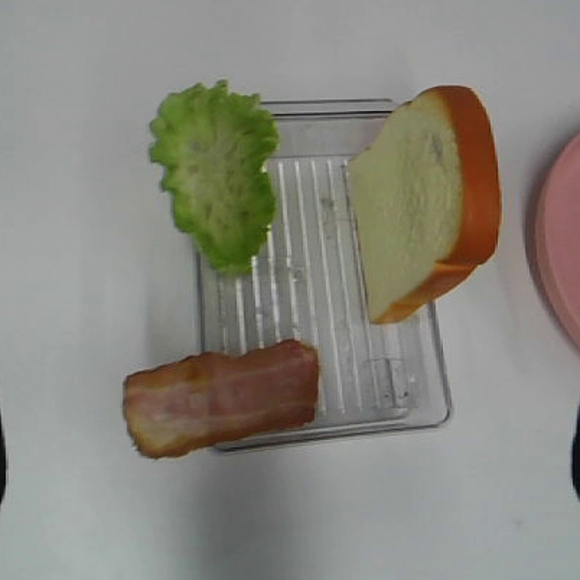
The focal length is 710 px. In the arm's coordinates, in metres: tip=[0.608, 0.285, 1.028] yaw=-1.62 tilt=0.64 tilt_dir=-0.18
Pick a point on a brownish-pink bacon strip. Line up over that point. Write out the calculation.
Brownish-pink bacon strip: at (209, 398)
Going straight down, the gripper lands at: (227, 433)
Error right in the picture: about -0.009 m
Error up in the picture: about 0.017 m
Picture right, in the arm's axes = (cos(yaw), sin(yaw)) = (cos(-1.62), sin(-1.62)) = (-0.049, -0.999)
Picture up, in the arm's axes = (-sin(yaw), cos(yaw)) = (0.999, -0.049)
Move = error right * picture right + error up * picture up = -0.009 * (-0.049, -0.999) + 0.017 * (0.999, -0.049) = (0.017, 0.008) m
Goal = tip + move = (0.608, 0.285) + (0.017, 0.008) = (0.625, 0.293) m
Distance to move = sqrt(0.017^2 + 0.008^2) = 0.019 m
Lined up to begin with (within 0.02 m)? 0.019 < 0.02, so yes
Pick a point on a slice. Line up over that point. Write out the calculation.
Slice: at (424, 186)
Going straight down, the gripper lands at: (227, 433)
Error right in the picture: about 0.094 m
Error up in the picture: about 0.121 m
Picture right, in the arm's axes = (cos(yaw), sin(yaw)) = (cos(-1.62), sin(-1.62)) = (-0.049, -0.999)
Picture up, in the arm's axes = (-sin(yaw), cos(yaw)) = (0.999, -0.049)
Move = error right * picture right + error up * picture up = 0.094 * (-0.049, -0.999) + 0.121 * (0.999, -0.049) = (0.116, -0.100) m
Goal = tip + move = (0.608, 0.285) + (0.116, -0.100) = (0.724, 0.185) m
Distance to move = sqrt(0.116^2 + (-0.100)^2) = 0.153 m
Lined up to begin with (within 0.02 m)? 0.153 >= 0.02, so no
